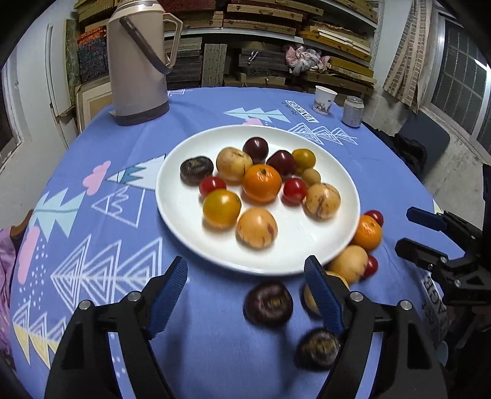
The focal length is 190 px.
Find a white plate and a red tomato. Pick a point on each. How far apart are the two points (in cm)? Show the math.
White plate: pixel (302, 237), depth ≈ 20.1 cm
Red tomato: pixel (208, 184), depth ≈ 20.5 cm
Difference across the image ≈ 11.9 cm
Depth difference = 20.5 − 20.1 = 0.4 cm
Straight-line distance = √(difference across the image² + depth difference²) = √(11.9² + 0.4²) = 11.9 cm
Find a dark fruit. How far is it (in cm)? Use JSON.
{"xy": [268, 305], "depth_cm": 14.0}
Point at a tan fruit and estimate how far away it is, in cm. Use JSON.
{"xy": [234, 162], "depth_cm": 21.9}
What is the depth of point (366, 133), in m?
0.467
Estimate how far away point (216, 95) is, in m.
0.514
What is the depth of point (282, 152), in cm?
24.0
